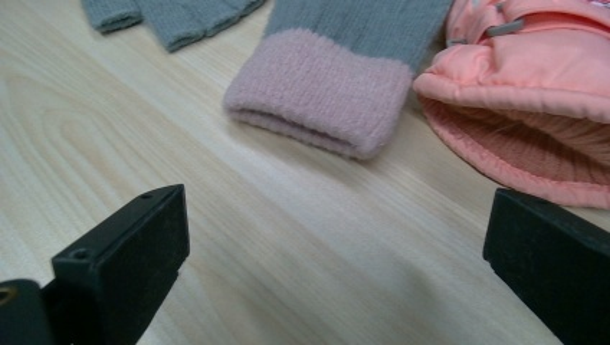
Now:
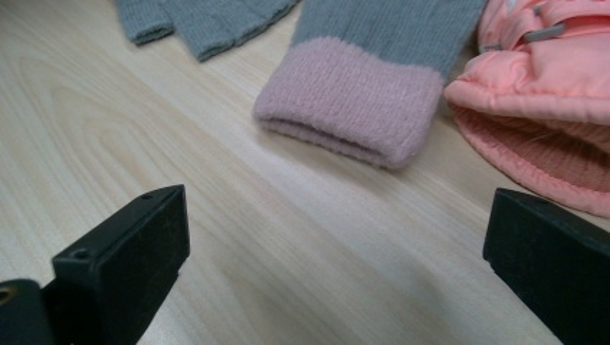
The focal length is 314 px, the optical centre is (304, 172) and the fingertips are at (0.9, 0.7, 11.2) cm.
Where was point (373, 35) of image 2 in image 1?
[345, 28]
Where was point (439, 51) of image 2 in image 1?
[409, 44]
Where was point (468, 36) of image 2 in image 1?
[436, 31]
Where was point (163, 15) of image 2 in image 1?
[130, 3]
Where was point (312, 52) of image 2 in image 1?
[284, 43]
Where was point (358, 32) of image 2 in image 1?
[329, 25]
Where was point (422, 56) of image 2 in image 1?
[392, 50]
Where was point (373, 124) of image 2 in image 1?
[343, 115]
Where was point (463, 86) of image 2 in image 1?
[430, 79]
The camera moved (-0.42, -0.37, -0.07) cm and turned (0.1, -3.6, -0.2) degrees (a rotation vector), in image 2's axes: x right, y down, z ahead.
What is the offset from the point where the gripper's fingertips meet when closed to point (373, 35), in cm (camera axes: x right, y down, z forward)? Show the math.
Match in image 1: (345, 28)
Lens distortion: small
Without the rotation = (345, 28) rotated by (-0.1, 3.6, 0.2) degrees = (366, 27)
Shift in y = 27 - 35 = -8 px, too small to triangulate
Depth by eye ≈ 16.5 cm
Right of the camera = (x - centre x) × depth / focal length = (373 - 304) × 16.5 / 314 = 3.6 cm
Down from the camera = (y - centre y) × depth / focal length = (35 - 172) × 16.5 / 314 = -7.2 cm
Offset = (right, down, depth) - fingertips = (3.6, -7.2, 16.5) - (0.9, 0.7, 11.2) = (2.7, -7.9, 5.3) cm
Would the fingertips close on that exact spot? no
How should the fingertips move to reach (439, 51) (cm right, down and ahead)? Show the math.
Match in image 1: (409, 44)
Lens distortion: small
Without the rotation = (409, 44) rotated by (-0.1, 3.6, 0.2) degrees = (432, 42)
Shift in y = 42 - 51 = -9 px, too small to triangulate
Depth by eye ≈ 15.4 cm
Right of the camera = (x - centre x) × depth / focal length = (439 - 304) × 15.4 / 314 = 6.6 cm
Down from the camera = (y - centre y) × depth / focal length = (51 - 172) × 15.4 / 314 = -5.9 cm
Offset = (right, down, depth) - fingertips = (6.6, -5.9, 15.4) - (0.9, 0.7, 11.2) = (5.7, -6.6, 4.2) cm
Would the fingertips close on that exact spot? no
